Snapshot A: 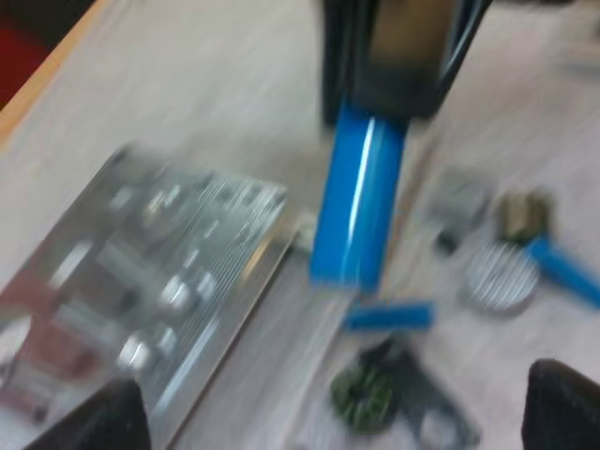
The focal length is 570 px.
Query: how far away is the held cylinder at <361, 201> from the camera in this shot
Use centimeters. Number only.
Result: 13.3
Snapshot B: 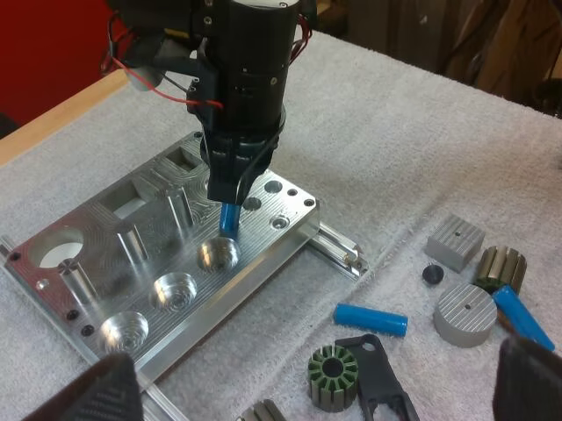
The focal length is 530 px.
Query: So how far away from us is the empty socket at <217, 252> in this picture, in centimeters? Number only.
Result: 47.1
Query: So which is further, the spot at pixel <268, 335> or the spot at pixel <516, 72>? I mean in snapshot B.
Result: spot at pixel <516, 72>
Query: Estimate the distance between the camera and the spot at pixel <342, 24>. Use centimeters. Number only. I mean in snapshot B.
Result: 190.6
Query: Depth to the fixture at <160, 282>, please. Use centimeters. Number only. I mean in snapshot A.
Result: 41.7
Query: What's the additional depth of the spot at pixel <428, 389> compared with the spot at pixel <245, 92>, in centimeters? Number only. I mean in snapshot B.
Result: 7.8
